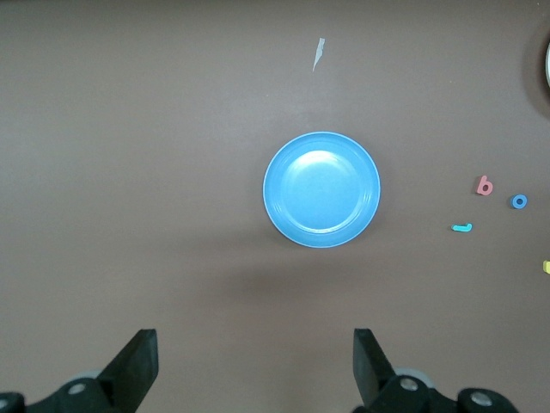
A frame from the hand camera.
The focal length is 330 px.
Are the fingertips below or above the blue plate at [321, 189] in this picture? below
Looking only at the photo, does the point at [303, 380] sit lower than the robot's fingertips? yes
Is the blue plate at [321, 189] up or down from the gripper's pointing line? up
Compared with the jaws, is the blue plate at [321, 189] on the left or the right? right
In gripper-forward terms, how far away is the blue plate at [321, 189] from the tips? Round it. ~42 centimeters
